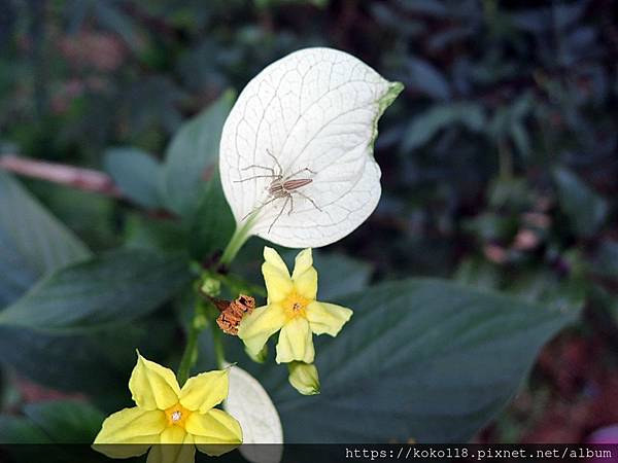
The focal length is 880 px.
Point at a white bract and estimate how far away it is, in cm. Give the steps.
Location: (308, 145)
Endpoints: (273, 242), (337, 50)
Apparent size = sqrt((337 - 273)^2 + (242 - 50)^2) = 202 px
True size ≈ 4.1 cm
Depth = focal length * true size / apparent size = 880 * 4.1 / 202 = 17.9 cm
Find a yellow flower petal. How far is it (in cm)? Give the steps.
Location: (130, 432)
Endpoints: (93, 448), (164, 418)
Apparent size = sqrt((164 - 93)^2 + (448 - 418)^2) = 77 px
True size ≈ 1.4 cm
Depth = focal length * true size / apparent size = 880 * 1.4 / 77 = 16.0 cm
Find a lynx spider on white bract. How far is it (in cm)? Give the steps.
Location: (280, 187)
Endpoints: (235, 180), (320, 209)
Apparent size = sqrt((320 - 235)^2 + (209 - 180)^2) = 90 px
True size ≈ 1.8 cm
Depth = focal length * true size / apparent size = 880 * 1.8 / 90 = 17.6 cm
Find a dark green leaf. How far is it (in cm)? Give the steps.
Location: (418, 363)
Endpoints: (282, 413), (576, 314)
Apparent size = sqrt((576 - 282)^2 + (413 - 314)^2) = 310 px
True size ≈ 7.8 cm
Depth = focal length * true size / apparent size = 880 * 7.8 / 310 = 22.1 cm
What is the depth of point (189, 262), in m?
0.216
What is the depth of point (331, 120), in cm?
17.7
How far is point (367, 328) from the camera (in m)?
0.226
